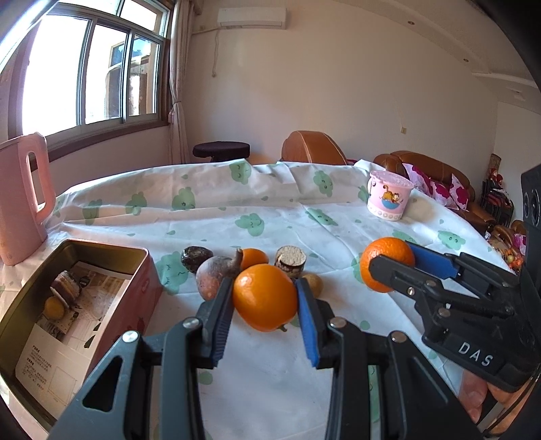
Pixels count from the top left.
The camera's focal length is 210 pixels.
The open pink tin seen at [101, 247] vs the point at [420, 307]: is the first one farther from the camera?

Yes.

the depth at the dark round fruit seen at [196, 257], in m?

Around 0.215 m.

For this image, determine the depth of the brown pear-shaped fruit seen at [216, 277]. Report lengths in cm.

Around 16.7 cm.

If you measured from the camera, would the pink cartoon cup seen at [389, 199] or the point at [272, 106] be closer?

The pink cartoon cup seen at [389, 199].

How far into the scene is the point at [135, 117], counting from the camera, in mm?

Around 1384 mm.

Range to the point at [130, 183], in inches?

Around 13.0 in.

